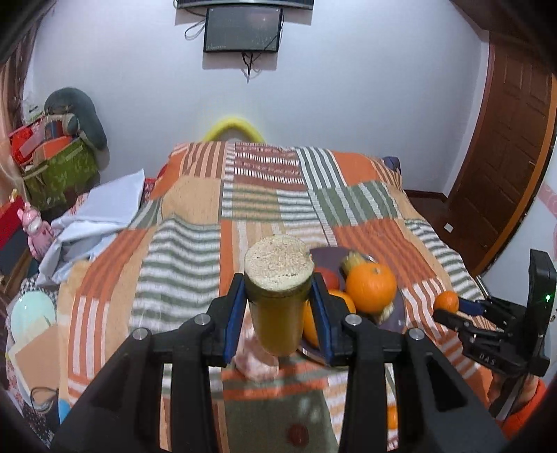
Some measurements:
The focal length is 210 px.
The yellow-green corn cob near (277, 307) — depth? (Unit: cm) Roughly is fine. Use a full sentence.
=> Relative to the camera, the yellow-green corn cob near (277, 307) sits at a depth of 10 centimeters.
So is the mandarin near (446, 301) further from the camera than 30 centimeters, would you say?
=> no
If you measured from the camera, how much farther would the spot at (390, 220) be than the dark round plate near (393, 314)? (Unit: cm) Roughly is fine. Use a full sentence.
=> The spot at (390, 220) is farther from the camera than the dark round plate near (393, 314) by 19 centimeters.
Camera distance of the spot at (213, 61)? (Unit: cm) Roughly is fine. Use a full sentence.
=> From where the picture was taken, the spot at (213, 61) is about 88 centimeters away.
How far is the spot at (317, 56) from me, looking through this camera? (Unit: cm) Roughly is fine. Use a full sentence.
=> The depth at the spot at (317, 56) is 93 centimeters.
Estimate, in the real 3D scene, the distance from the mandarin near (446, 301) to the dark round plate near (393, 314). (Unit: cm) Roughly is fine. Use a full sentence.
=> The 3D distance between the mandarin near (446, 301) and the dark round plate near (393, 314) comes to 9 centimeters.
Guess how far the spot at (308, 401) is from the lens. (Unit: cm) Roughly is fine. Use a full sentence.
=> The spot at (308, 401) sits 17 centimeters from the camera.
